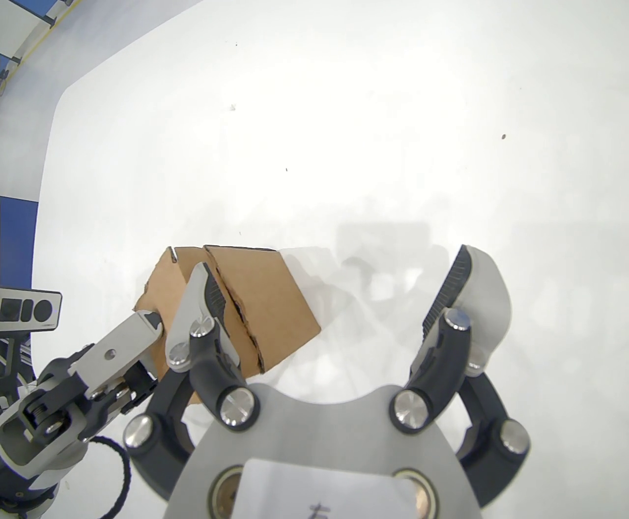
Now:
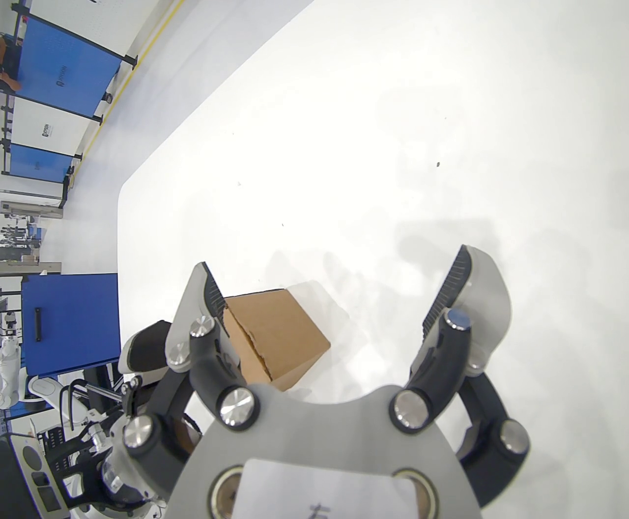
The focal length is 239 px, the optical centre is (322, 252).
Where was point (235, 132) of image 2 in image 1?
[239, 46]
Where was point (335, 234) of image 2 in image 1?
[354, 195]
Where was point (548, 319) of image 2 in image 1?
[580, 325]
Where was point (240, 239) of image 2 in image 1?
[221, 180]
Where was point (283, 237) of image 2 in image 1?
[282, 187]
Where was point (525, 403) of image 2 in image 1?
[538, 408]
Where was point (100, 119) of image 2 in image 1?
[52, 21]
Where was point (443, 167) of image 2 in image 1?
[504, 142]
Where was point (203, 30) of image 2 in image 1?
out of view
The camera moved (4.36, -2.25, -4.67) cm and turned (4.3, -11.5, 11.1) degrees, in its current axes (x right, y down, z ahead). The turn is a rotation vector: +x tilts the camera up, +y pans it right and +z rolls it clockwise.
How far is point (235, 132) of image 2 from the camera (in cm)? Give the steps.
Same point in image 1: (239, 46)
Lens distortion: too large to triangulate
Estimated depth: about 33.3 cm
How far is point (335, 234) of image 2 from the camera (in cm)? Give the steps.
Same point in image 1: (354, 195)
Lens distortion: small
Corrected for the turn = (354, 195) rotated by (-4.3, 11.5, -11.1) degrees = (393, 202)
Parallax in x = 393 - 335 = 58 px
Pixels from centre = 393 - 322 = 71 px
Depth = (focal length * move right - pixels from centre * move ahead) / parallax = (239 * 4.36 - 71 * (-4.67)) / 58 = (1042.04 - (-331.57)) / 58 = 1373.61 / 58 = 23.7 cm
